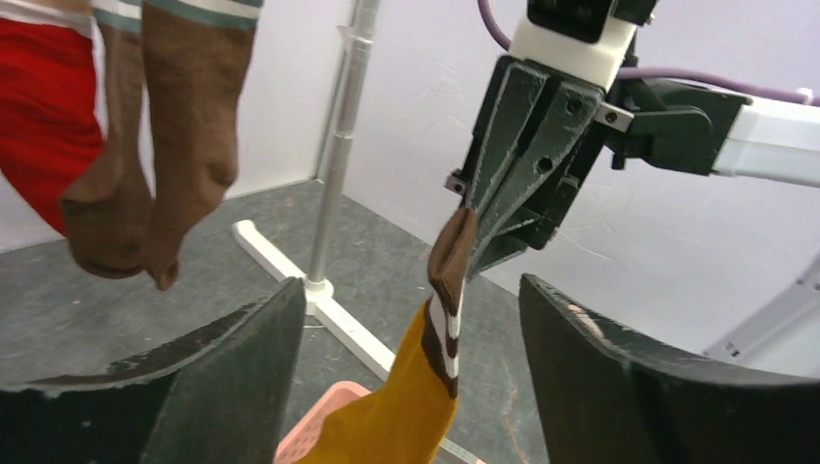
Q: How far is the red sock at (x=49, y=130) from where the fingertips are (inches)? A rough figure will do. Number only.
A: 15
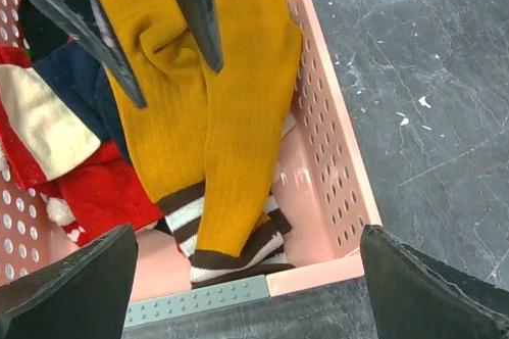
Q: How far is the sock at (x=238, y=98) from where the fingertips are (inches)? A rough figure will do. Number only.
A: 6
